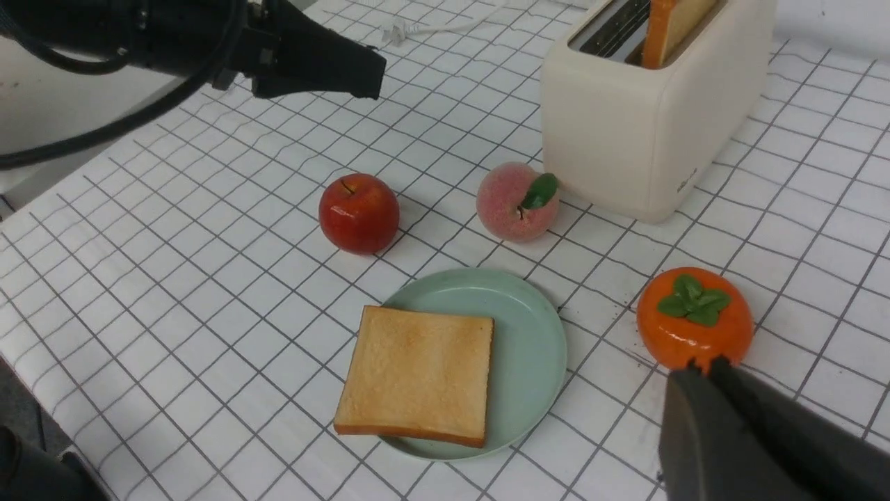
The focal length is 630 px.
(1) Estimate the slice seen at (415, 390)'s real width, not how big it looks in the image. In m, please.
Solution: 0.116 m.
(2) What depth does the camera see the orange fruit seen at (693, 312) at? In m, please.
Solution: 0.472 m.
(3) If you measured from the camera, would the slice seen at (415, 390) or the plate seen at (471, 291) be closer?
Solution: The slice.
